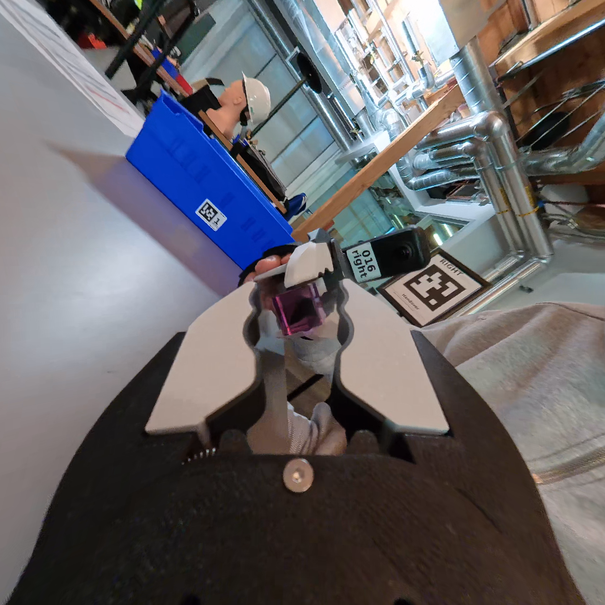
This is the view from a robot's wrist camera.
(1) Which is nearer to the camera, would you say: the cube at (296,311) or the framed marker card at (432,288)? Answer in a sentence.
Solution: The closer one is the cube.
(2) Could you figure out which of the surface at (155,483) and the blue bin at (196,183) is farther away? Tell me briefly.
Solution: The blue bin at (196,183), by depth.
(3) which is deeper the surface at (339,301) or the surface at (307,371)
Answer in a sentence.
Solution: It's the surface at (307,371).
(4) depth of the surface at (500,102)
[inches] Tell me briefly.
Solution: 89 inches.
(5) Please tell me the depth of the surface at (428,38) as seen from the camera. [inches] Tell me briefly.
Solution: Approximately 84 inches.
